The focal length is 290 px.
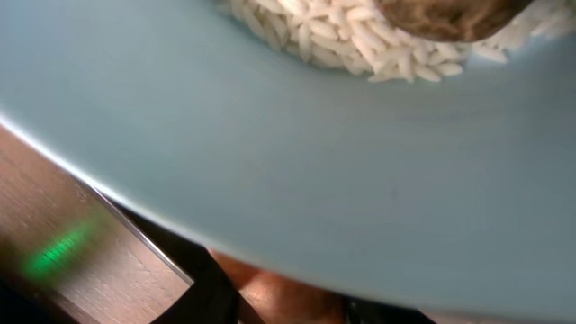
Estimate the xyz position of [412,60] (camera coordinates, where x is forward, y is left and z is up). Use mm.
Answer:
(50, -21, 18)

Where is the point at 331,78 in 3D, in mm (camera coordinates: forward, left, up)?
(51, -7, 15)

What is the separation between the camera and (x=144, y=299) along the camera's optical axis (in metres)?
0.160

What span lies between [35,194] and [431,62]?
166mm

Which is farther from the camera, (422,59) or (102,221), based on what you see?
(102,221)

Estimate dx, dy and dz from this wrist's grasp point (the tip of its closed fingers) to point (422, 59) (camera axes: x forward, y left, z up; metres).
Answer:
(-0.046, -0.023, 0.051)

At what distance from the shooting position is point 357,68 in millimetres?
52

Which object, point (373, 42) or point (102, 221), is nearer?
point (373, 42)

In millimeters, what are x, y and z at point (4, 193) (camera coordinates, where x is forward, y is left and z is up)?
(139, 137, -15)

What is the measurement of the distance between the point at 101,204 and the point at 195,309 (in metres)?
0.088

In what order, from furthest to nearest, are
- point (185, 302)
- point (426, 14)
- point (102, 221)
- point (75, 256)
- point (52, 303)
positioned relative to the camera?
point (52, 303)
point (75, 256)
point (102, 221)
point (185, 302)
point (426, 14)

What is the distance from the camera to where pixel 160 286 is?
147 millimetres

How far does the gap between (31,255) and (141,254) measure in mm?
87

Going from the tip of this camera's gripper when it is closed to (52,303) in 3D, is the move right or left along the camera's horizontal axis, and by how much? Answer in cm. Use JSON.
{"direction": "left", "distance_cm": 16.2}

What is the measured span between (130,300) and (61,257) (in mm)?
44

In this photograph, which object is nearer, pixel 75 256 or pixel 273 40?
pixel 273 40

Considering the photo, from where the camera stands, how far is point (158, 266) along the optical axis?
13.7cm

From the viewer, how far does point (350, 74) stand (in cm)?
5.2

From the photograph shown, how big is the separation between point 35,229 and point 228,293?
0.139m

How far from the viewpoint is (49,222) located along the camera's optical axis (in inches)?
5.61

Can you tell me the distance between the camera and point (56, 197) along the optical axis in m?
0.128

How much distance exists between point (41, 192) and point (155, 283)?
0.066m

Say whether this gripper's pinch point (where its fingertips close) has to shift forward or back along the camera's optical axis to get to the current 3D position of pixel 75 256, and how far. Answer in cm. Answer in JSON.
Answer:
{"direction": "forward", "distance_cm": 5.9}

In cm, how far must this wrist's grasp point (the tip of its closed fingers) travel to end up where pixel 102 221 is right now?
9.0

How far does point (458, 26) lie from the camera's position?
0.037 m

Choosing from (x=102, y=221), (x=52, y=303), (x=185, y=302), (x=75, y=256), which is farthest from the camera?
(x=52, y=303)

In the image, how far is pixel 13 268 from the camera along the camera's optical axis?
0.185 m
